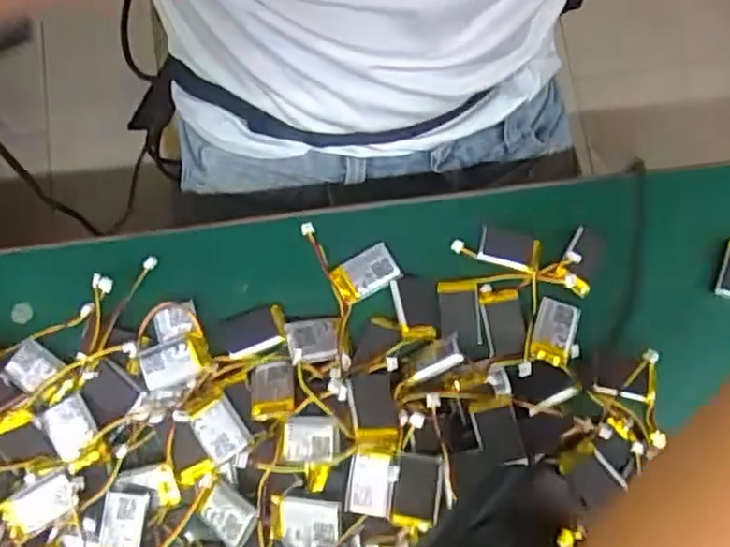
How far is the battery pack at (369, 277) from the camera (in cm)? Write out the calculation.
Edges: (336, 290), (392, 257)
True span ~ 3.3 cm
Span in pixels = sqrt((392 - 336)**2 + (290 - 257)**2) = 65 px
Focal length ~ 700 px
Depth = focal length * true span / span in pixels = 700 * 3.3 / 65 = 35.5 cm
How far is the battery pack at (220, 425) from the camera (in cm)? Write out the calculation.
Edges: (204, 406), (236, 455)
True span ~ 2.7 cm
Span in pixels = sqrt((236 - 204)**2 + (455 - 406)**2) = 59 px
Depth = focal length * true span / span in pixels = 700 * 2.7 / 59 = 32.0 cm
